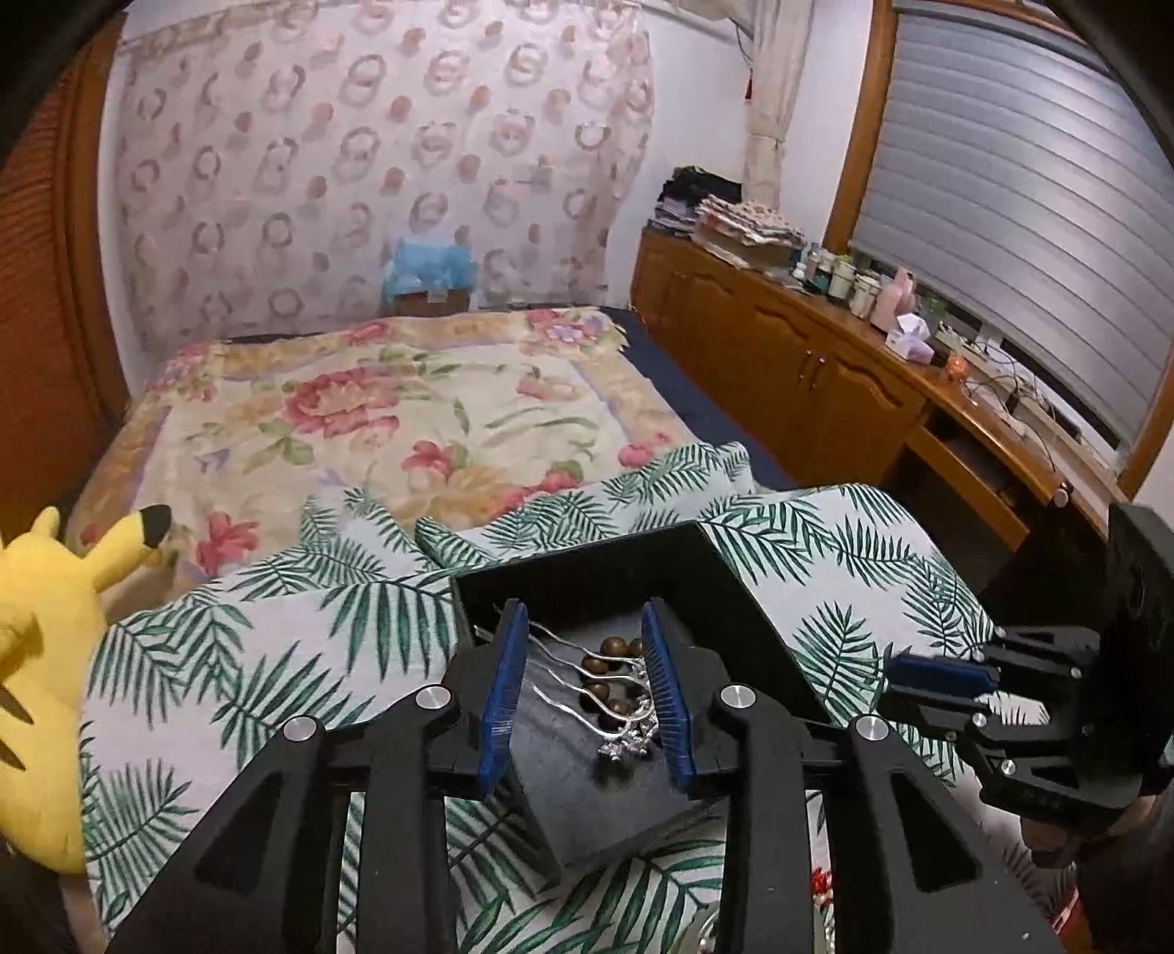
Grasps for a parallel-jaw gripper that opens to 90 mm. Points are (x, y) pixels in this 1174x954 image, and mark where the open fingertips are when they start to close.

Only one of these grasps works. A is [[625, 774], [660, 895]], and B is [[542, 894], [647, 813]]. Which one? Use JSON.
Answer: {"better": "A", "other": "finger_hits_object"}

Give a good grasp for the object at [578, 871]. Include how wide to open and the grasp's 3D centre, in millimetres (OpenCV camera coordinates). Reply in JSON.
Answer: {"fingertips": [[593, 900], [604, 811]], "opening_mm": 39, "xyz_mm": [5, 134, 132]}

